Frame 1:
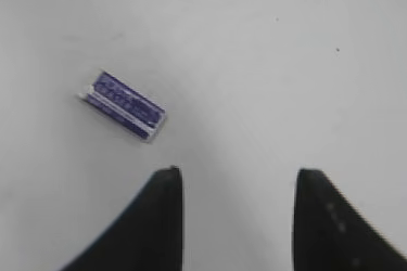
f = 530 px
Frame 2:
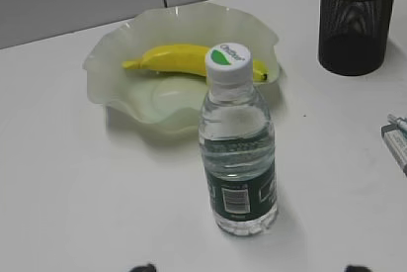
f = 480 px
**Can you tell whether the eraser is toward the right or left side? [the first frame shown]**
Left

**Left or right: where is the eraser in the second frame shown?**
Right

